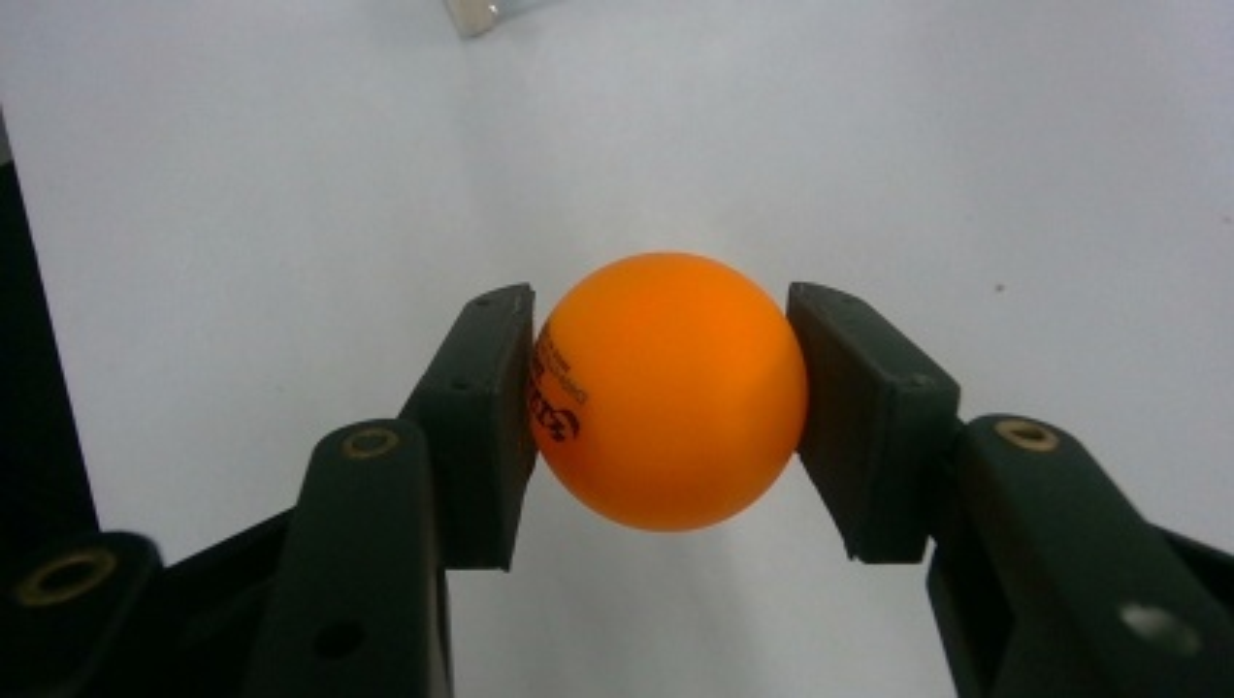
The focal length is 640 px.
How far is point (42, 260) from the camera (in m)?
0.210
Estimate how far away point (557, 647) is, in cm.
18.3
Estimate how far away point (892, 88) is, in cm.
19.3
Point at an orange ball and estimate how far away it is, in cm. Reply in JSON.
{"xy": [665, 391], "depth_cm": 8.6}
